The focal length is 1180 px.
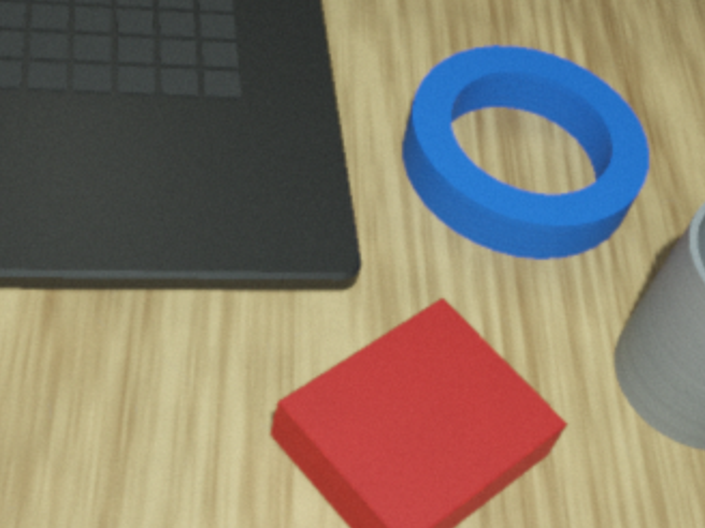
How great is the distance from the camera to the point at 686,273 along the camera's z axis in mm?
431

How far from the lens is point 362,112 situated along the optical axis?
21.99 inches

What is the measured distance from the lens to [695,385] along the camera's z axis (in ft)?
1.47

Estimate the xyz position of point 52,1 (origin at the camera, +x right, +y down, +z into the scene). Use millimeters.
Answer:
(-138, -121, 550)

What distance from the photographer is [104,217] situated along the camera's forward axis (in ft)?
1.57

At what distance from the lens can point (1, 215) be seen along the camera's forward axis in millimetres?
471

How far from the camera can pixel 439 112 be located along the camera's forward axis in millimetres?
533

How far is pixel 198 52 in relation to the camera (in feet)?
1.79

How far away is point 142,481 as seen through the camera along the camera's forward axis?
1.393ft

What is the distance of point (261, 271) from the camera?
0.48 m
